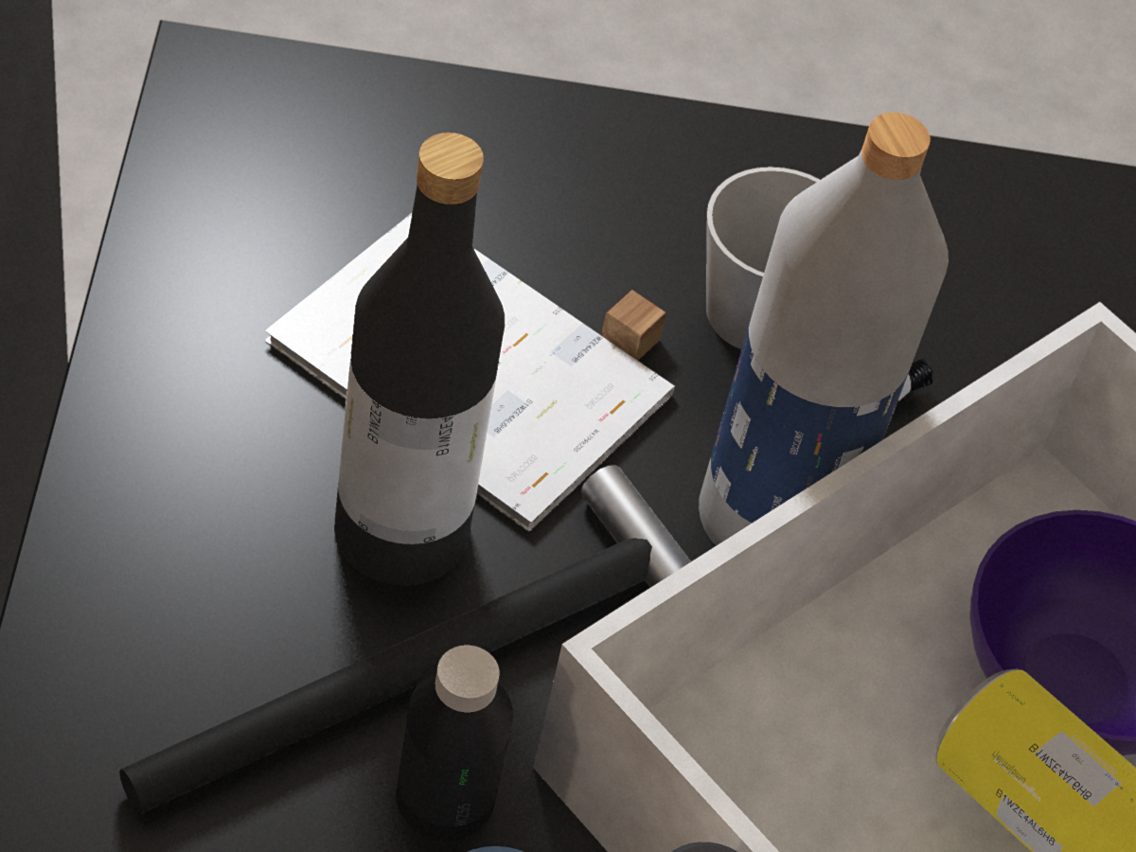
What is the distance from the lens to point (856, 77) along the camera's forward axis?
3.032 m

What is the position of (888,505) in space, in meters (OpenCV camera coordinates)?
(0.177, 0.044, 1.365)

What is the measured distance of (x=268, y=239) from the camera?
1.508 m

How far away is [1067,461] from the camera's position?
1.470m

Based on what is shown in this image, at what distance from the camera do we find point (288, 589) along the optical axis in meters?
1.353

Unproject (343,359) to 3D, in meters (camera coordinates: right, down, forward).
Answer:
(-0.132, -0.039, 1.444)

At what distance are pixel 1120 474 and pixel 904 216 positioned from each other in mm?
312

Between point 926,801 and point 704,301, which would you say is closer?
point 926,801

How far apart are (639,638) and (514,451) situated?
0.680ft

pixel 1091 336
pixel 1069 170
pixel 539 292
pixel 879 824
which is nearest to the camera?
pixel 879 824

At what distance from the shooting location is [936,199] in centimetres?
160.4

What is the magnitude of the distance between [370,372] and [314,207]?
12.45 inches

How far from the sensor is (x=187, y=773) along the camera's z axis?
1250mm

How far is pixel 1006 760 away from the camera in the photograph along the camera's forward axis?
4.033 feet

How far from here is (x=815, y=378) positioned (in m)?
1.266

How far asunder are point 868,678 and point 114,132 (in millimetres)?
1673
